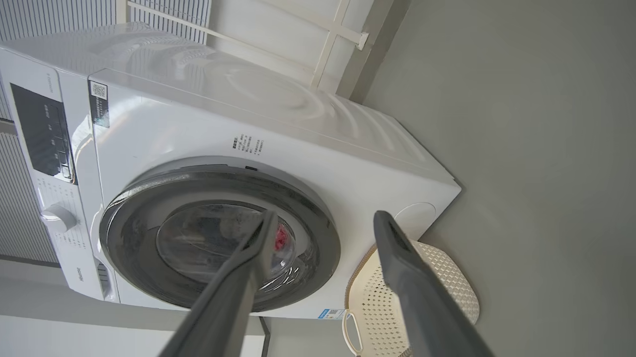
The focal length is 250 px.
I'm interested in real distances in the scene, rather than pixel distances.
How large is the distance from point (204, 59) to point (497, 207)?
77.1 cm

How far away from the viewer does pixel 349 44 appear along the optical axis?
127.4 centimetres

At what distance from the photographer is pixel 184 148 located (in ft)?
1.350

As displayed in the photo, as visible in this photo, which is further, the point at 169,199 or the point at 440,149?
the point at 440,149

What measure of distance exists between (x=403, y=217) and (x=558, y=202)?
0.274m

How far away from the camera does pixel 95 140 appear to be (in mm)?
384

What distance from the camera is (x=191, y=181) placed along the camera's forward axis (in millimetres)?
402

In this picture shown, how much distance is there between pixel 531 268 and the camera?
16.05 inches

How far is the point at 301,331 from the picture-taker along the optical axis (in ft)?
4.394

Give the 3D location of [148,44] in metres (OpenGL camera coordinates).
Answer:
(-0.382, 0.351, -0.539)

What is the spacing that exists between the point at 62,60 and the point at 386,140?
2.085ft

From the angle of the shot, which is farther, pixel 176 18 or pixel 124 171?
pixel 176 18

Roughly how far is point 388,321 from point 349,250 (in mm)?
247

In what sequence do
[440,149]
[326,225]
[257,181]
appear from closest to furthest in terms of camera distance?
[257,181] < [326,225] < [440,149]

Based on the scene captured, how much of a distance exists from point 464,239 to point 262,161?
18.69 inches

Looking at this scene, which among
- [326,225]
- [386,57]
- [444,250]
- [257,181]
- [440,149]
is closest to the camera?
[257,181]

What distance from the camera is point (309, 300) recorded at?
2.436 ft

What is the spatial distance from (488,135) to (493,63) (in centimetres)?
18.6

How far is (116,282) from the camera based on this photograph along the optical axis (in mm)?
610

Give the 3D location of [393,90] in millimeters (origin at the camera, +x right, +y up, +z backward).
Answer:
(317, 441, -989)

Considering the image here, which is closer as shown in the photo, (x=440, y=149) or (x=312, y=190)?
(x=312, y=190)

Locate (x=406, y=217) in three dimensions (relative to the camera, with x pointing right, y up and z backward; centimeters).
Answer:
(21.3, -4.6, -57.6)

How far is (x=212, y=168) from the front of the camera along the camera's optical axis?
0.404 meters
